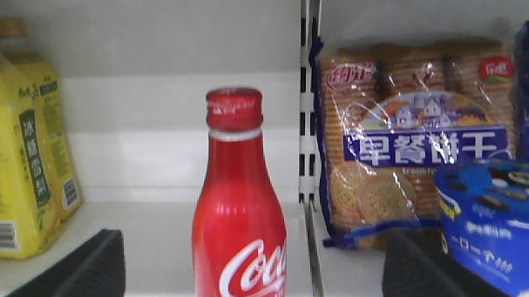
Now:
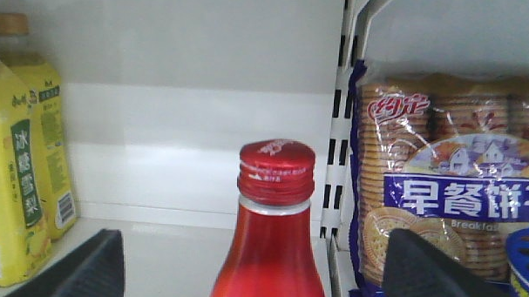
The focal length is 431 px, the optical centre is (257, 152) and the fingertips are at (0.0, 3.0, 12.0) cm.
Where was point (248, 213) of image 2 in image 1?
[215, 142]
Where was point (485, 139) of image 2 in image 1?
[425, 96]
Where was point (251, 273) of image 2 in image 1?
[221, 188]
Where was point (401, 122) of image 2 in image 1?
[354, 87]
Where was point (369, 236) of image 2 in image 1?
[335, 189]
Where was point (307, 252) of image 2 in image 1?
[261, 168]
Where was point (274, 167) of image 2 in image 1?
[230, 102]
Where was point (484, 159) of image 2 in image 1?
[425, 114]
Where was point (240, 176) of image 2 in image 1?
[208, 115]
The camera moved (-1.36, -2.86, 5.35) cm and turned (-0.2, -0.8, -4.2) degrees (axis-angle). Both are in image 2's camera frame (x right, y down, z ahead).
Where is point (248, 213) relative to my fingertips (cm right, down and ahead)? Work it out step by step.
In image 1: (215, 142)
Lens distortion: small
With the camera's turn undone = (215, 142) rotated by (0.2, 0.8, 4.2) degrees = (222, 138)
Disparity in y = 138 - 213 = -75 px
Pixels from centre = 138 - 152 = -14 px
Depth = (focal length * move down - pixels from centre * move ahead) / disparity = (431 * (-2.86) - (-14) * 5.35) / (-75) = (-1232.66 - (-74.9)) / (-75) = -1157.76 / (-75) = 15.4 cm
Right of the camera = (x - centre x) * depth / focal length = (248 - 257) * 15.4 / 431 = -0.3 cm
Down from the camera = (y - centre y) * depth / focal length = (213 - 152) * 15.4 / 431 = 2.2 cm
From the fingertips = (right, down, depth) - fingertips = (-0.3, 2.2, 15.4) - (0.0, 3.0, 12.0) = (-0.3, -0.8, 3.4) cm
Between the fingers? no
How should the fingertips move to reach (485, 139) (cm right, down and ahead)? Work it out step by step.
In image 1: (425, 96)
Lens distortion: small
With the camera's turn undone = (425, 96) rotated by (0.2, 0.8, 4.2) degrees = (436, 107)
Disparity in x = 436 - 485 = -49 px
Pixels from centre = 436 - 257 = 179 px
Depth = (focal length * move right - pixels from centre * move ahead) / disparity = (431 * (-1.36) - 179 * 5.35) / (-49) = (-586.16 - 957.65) / (-49) = -1543.81 / (-49) = 31.5 cm
Right of the camera = (x - centre x) * depth / focal length = (485 - 257) * 31.5 / 431 = 16.7 cm
Down from the camera = (y - centre y) * depth / focal length = (139 - 152) * 31.5 / 431 = -1.0 cm
From the fingertips = (right, down, depth) - fingertips = (16.7, -1.0, 31.5) - (0.0, 3.0, 12.0) = (16.7, -4.0, 19.5) cm
Between the fingers? no
